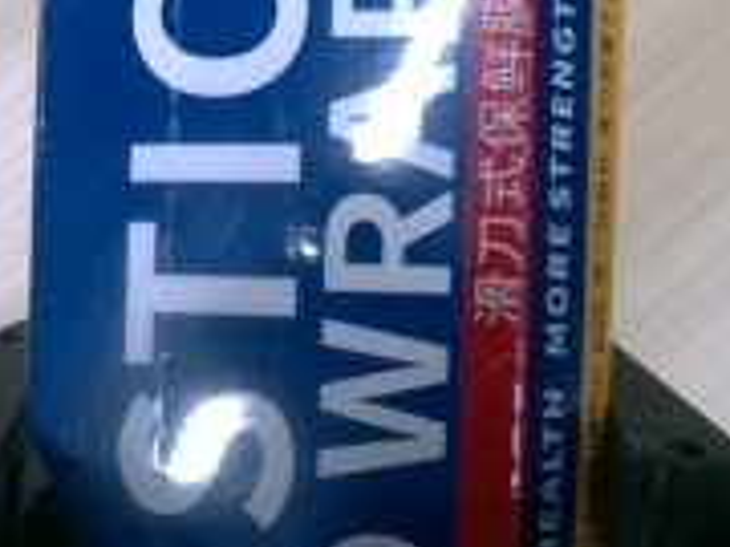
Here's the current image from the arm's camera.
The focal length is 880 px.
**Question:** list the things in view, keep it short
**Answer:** blue wrap box, dark parts at lower left and right, pale wood-like surface

**Question:** Check if the surface at 715,253 is closer to camera than the box at 318,338.
**Answer:** no

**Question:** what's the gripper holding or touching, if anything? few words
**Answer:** looks like a blue wrap box, contact not clear

**Question:** Guess how far the surface at 200,439 is from the lens. (in inches) Number only.
**Answer:** 3.0

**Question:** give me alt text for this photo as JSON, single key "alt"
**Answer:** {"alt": "Close-up of a glossy blue box with large white sideways lettering, a red strip with Chinese text and a yellow edge, over a pale surface"}

**Question:** Judging from the image, how far is the box at 318,338 from the surface at 216,10, in inches? Number only.
**Answer:** 1.2

